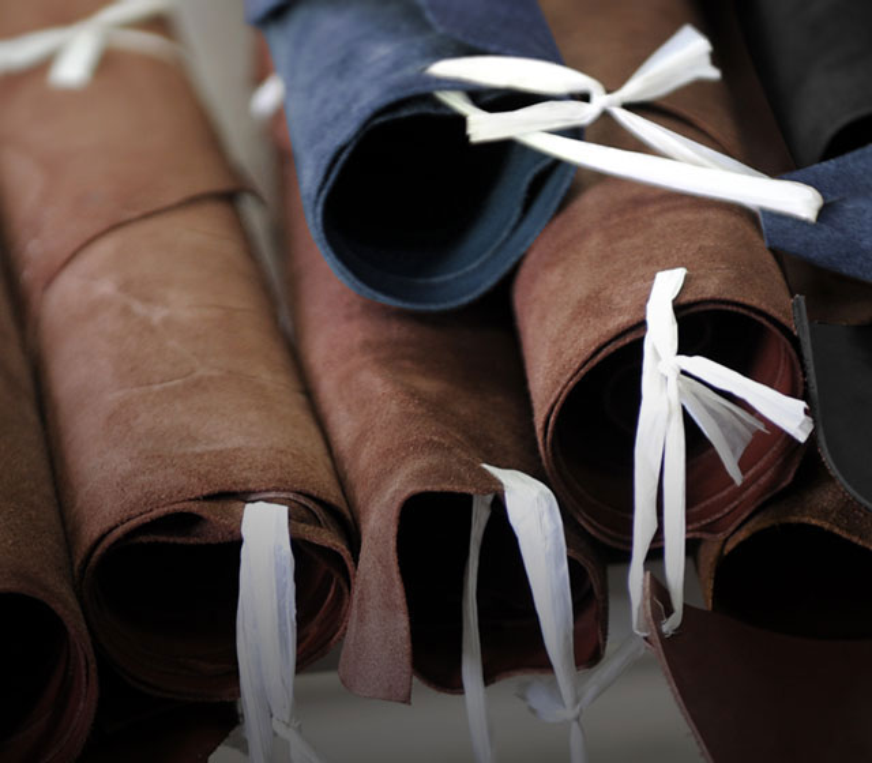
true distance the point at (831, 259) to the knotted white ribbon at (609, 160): 104 millimetres
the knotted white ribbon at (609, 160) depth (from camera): 803 millimetres
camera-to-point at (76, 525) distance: 791 millimetres
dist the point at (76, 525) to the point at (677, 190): 294 millimetres
